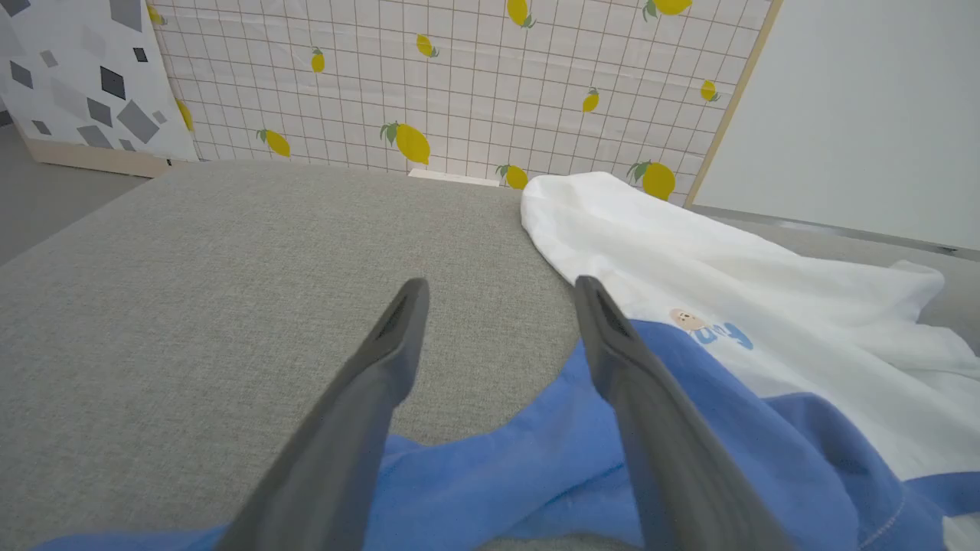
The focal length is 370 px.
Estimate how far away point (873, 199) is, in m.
1.019
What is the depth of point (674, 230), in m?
0.304
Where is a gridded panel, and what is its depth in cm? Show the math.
Location: (460, 76)
Edge pixels: (184, 102), (736, 102)
Span in pixels = 736 - 184 = 552 px
Actual span: about 123.9 cm
Depth = focal length * actual span / span in pixels = 370 * 123.9 / 552 = 83.0 cm
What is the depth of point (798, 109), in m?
0.908
